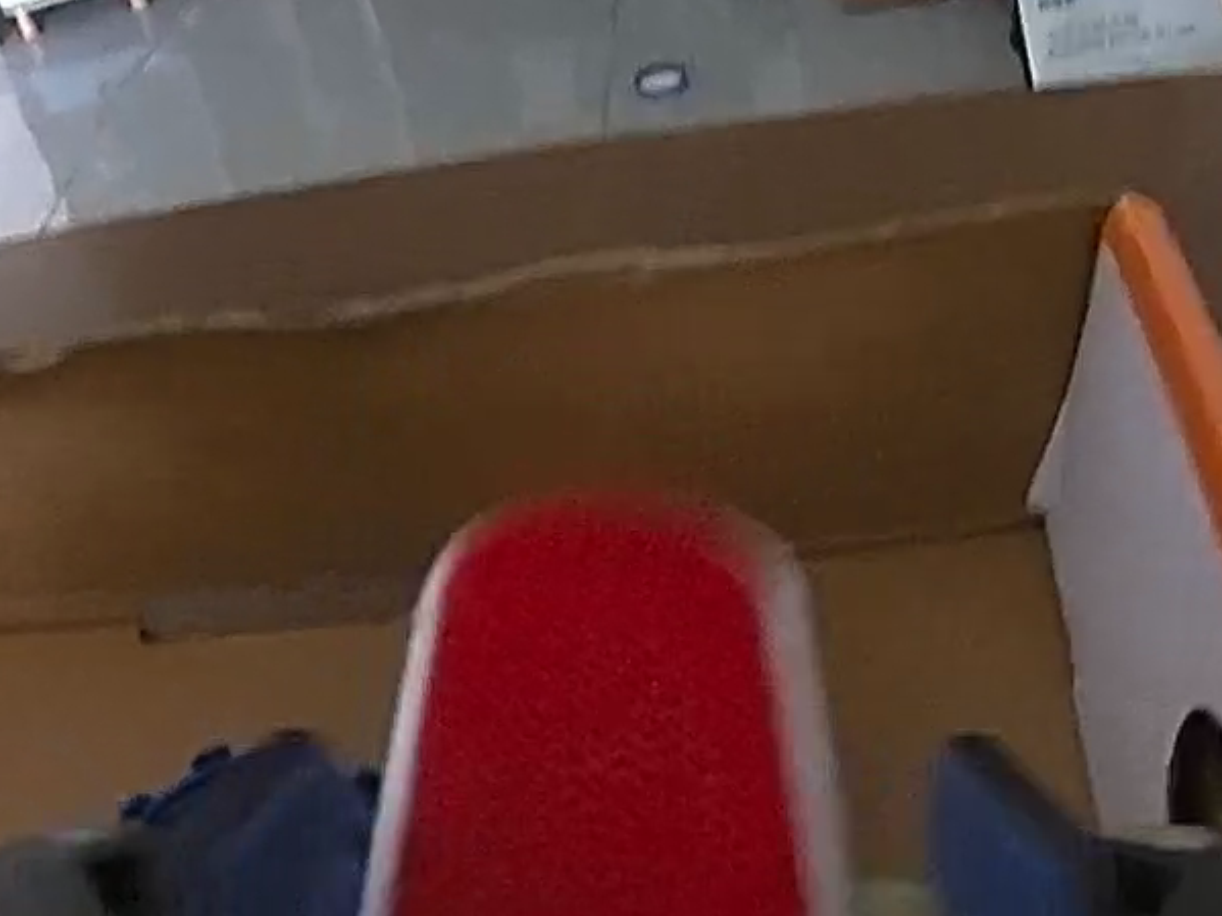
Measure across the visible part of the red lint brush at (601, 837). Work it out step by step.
Physical span ≈ 3.9 cm
Opposite edges: (371, 846), (844, 828)
Span in the image = sqrt((844 - 371)^2 + (846 - 828)^2) = 473 px
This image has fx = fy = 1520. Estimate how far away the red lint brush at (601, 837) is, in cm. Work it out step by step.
Distance from the camera = focal length * physical span / span in the image = 1520 * 3.9 / 473 = 12.5 cm
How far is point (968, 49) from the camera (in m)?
1.945
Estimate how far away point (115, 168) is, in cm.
220.0
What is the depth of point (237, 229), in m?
0.401
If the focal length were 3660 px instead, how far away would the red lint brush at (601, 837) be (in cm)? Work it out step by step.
Distance from the camera = focal length * physical span / span in the image = 3660 * 3.9 / 473 = 30.2 cm
